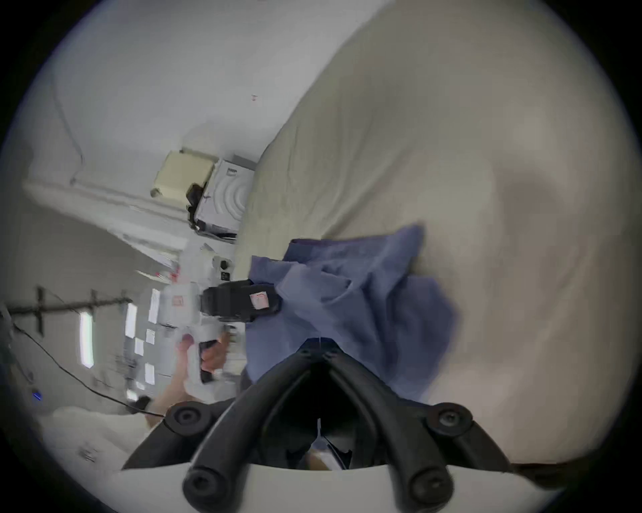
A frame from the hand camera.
Is point column 300, row 145 out past 78 cm from the camera? Answer yes or no.
Answer: no
Depth estimate for point column 437, row 130, please. A rough figure will do. Answer in a sentence.
Answer: It's 12 cm away.
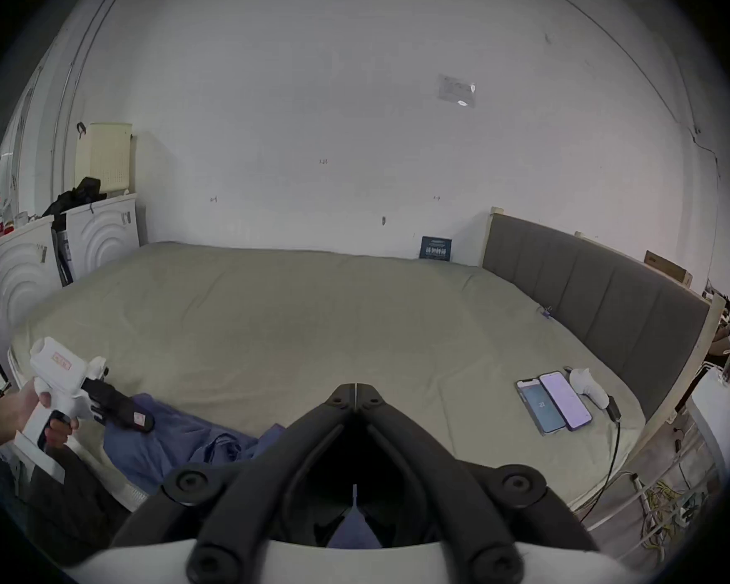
Is point column 174, row 309 out past 30 cm from the camera? Answer yes or no.
Answer: yes
Depth estimate for point column 211, row 277, please. A rough figure will do. Answer in a sentence.
Answer: It's 74 cm away.
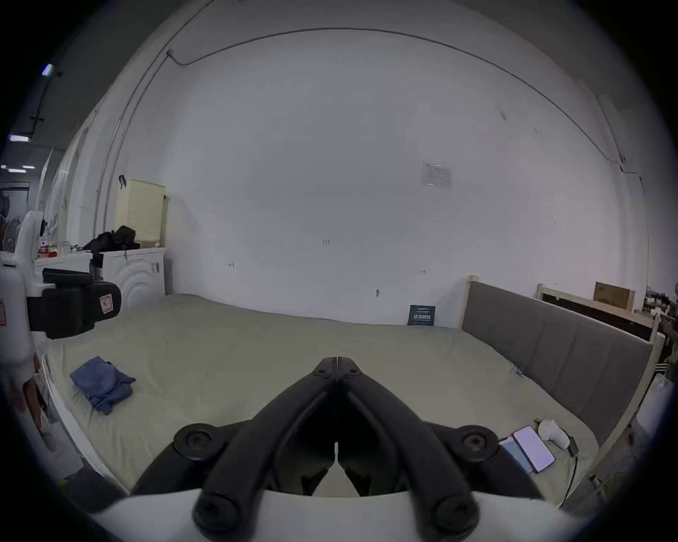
Is point column 429, row 319 out past 200 cm from the camera? Answer yes or no.
Answer: no
Depth estimate for point column 195, row 124, please. A rough figure will do. Answer in a sentence.
Answer: It's 110 cm away.
